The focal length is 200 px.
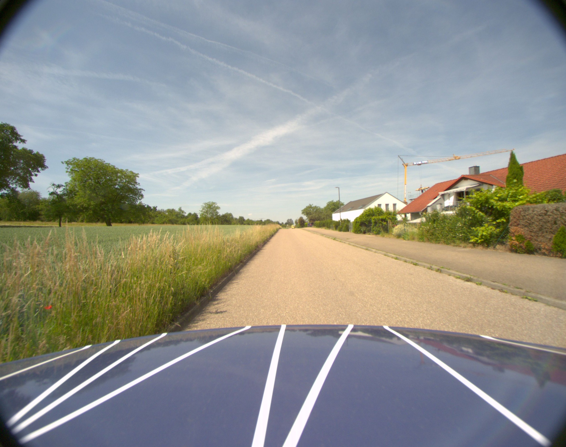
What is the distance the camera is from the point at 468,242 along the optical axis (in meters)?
8.61

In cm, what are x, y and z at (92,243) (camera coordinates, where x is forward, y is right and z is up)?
(882, -852, -77)

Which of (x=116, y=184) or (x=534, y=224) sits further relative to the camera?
(x=116, y=184)

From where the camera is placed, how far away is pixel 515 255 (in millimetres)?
7093

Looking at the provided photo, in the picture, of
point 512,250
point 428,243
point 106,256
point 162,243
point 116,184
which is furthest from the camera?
point 116,184

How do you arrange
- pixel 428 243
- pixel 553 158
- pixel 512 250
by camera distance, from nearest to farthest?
1. pixel 512 250
2. pixel 428 243
3. pixel 553 158

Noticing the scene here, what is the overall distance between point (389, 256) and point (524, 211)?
4.48 meters

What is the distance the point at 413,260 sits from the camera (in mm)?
7624

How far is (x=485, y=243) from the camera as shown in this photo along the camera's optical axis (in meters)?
8.07

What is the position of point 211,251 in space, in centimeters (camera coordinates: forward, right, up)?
(644, -233, -82)

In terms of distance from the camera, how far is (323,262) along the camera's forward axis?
8.33 metres

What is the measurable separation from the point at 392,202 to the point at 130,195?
55925 mm

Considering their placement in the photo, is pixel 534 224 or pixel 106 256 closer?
pixel 106 256

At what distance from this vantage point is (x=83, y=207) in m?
41.8

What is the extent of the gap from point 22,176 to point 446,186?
2702 inches

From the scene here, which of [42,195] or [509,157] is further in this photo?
[42,195]

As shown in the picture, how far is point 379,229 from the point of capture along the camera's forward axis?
17524 millimetres

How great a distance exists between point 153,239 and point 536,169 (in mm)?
29432

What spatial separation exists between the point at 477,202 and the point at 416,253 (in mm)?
3158

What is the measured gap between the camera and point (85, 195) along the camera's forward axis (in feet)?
130

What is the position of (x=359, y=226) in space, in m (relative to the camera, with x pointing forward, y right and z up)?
(20.88, 7.97, -0.10)

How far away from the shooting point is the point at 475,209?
833 centimetres

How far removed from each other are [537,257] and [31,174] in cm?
6285
